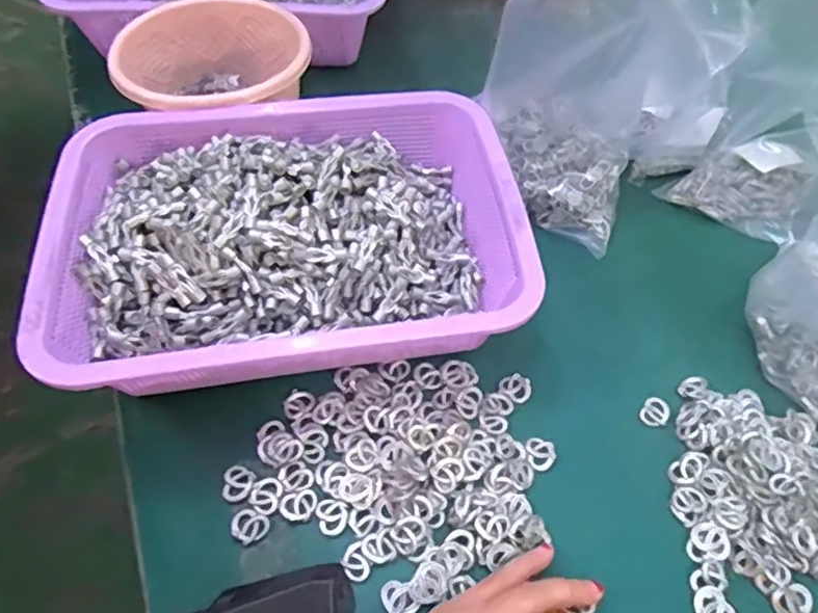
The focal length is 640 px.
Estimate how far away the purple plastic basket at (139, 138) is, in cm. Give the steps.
Opposite edges: (21, 304), (542, 261)
Actual span ≈ 36.2 cm
Apparent span = √((542 − 21)² + (304 − 261)²) = 523 px
Depth = focal length × actual span ÷ apparent span = 640 × 36.2 ÷ 523 = 44.3 cm
